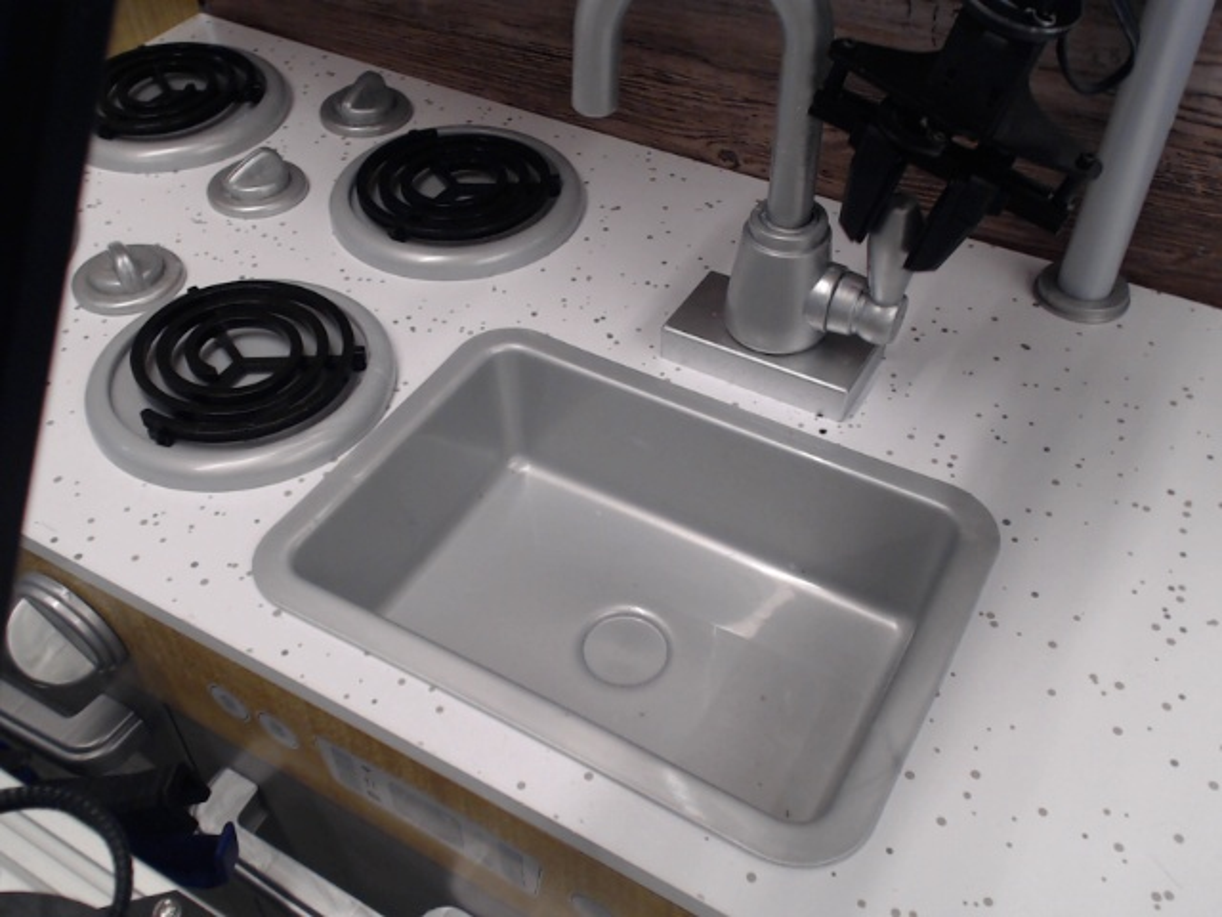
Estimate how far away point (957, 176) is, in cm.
42.2
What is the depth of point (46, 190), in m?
0.136
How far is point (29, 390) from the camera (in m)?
0.147
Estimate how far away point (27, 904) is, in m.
0.258
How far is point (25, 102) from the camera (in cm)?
12.9
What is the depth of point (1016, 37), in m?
0.363
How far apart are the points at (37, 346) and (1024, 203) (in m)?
0.357
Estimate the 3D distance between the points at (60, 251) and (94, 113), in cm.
1.7
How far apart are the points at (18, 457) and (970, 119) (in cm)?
33.8
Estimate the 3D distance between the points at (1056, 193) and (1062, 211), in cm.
0.6
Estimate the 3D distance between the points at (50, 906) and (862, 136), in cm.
35.3
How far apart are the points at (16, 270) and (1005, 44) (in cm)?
32.7
